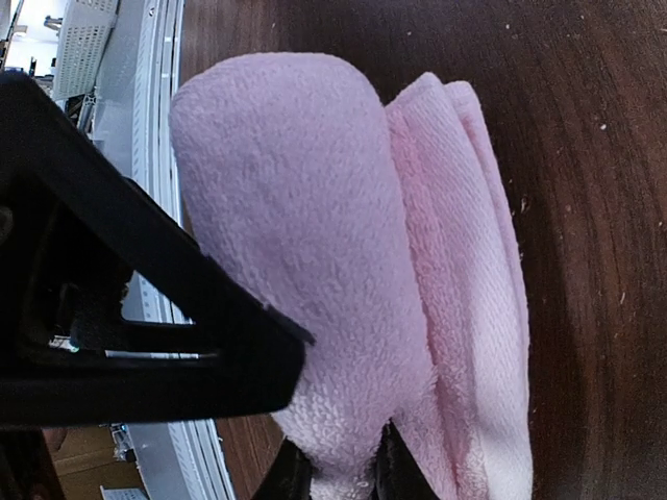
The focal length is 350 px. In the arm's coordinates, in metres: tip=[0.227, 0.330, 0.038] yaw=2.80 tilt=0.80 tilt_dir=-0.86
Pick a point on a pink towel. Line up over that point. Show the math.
Pink towel: at (360, 221)
Where the gripper would land: (401, 399)
Offset right in the picture ~ 0.015 m (as if seen from straight overhead; perspective puts the point's pixel left of the landing spot)
Offset up in the picture ~ 0.060 m
Picture right, in the arm's axes = (cos(yaw), sin(yaw)) = (cos(2.80), sin(2.80)) = (-0.942, 0.335)
Picture up, in the arm's axes = (-sin(yaw), cos(yaw)) = (-0.335, -0.942)
Move = offset right * picture right + offset up * picture up = 0.015 * (-0.942, 0.335) + 0.060 * (-0.335, -0.942) = (-0.034, -0.051) m
Target = tip + move = (0.227, 0.330) + (-0.034, -0.051) = (0.193, 0.279) m
Distance to move = sqrt((-0.034)**2 + (-0.051)**2) = 0.061 m
Already lined up (within 0.02 m)? 0.061 >= 0.02, so no
